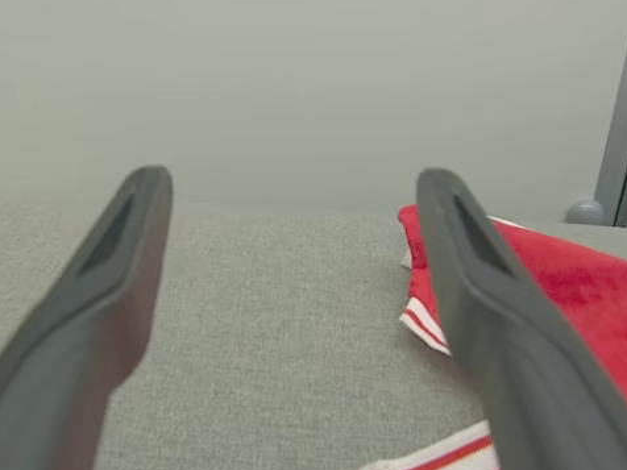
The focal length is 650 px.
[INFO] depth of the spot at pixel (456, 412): 29.1 centimeters.
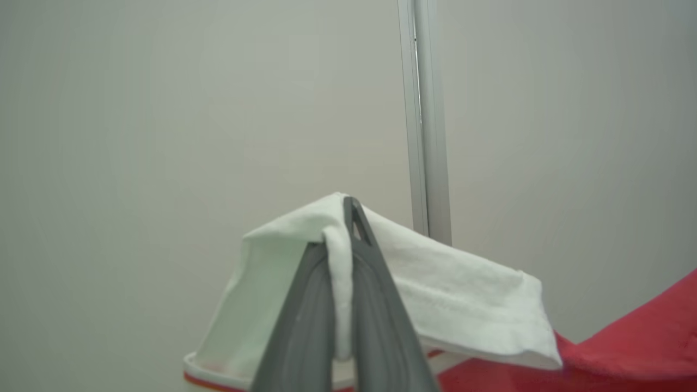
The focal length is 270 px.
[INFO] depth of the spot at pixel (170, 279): 38.0 centimeters.
